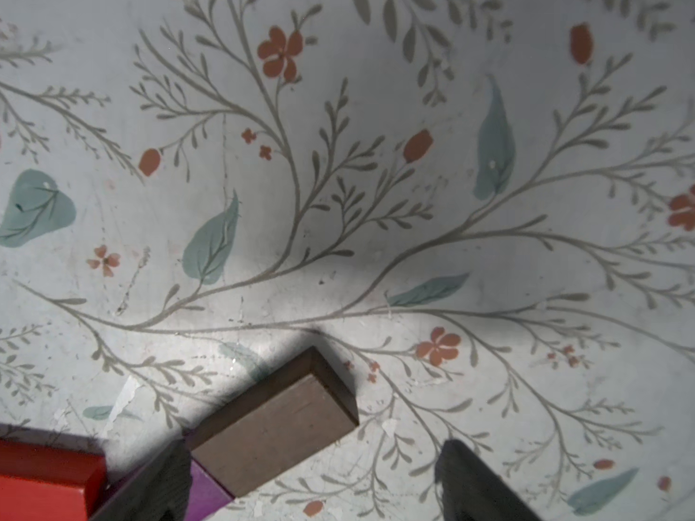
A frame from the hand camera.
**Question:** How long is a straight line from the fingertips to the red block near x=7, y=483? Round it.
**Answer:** 5 in

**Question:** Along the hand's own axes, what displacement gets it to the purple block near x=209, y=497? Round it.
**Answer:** Left: 2 in / down: 2 in / forward: 1 in

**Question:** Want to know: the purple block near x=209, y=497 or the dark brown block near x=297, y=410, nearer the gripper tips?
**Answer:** The dark brown block

